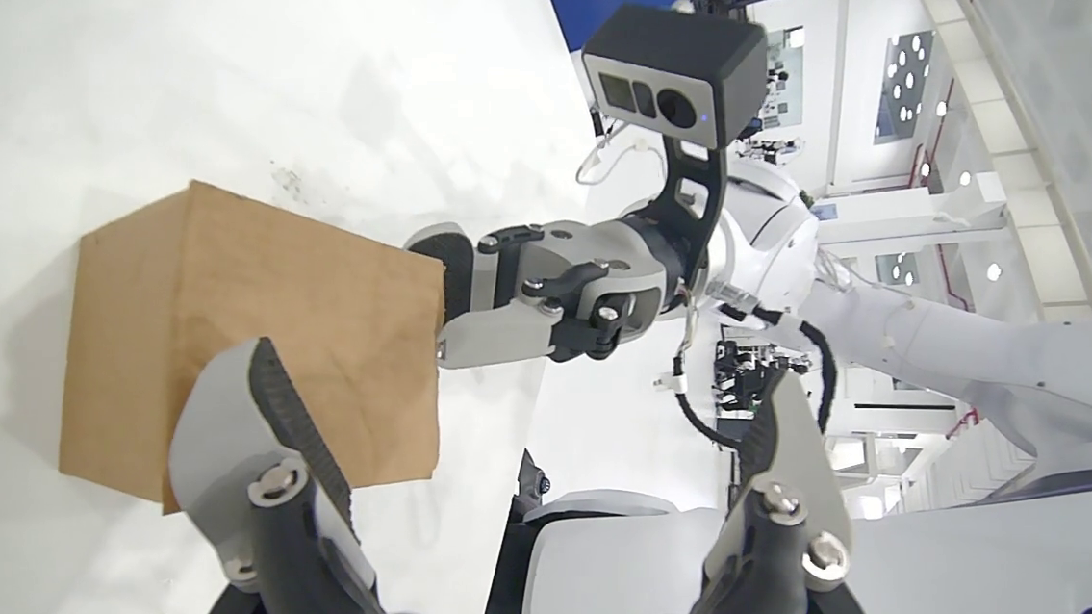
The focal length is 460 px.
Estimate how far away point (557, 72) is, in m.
0.49
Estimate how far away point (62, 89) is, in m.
0.14
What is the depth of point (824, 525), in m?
0.08
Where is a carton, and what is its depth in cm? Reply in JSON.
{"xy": [251, 310], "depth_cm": 12.0}
